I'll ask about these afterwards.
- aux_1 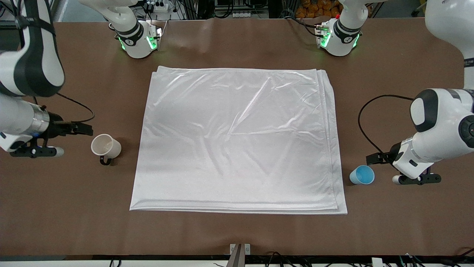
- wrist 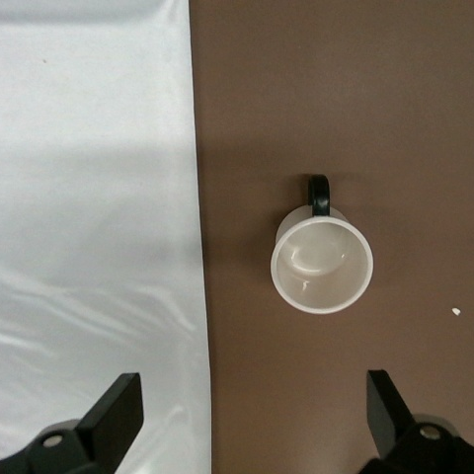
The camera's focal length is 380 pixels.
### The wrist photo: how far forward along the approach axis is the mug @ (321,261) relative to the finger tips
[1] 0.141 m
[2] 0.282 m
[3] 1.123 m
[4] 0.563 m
2

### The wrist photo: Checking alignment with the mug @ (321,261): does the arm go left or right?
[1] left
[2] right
2

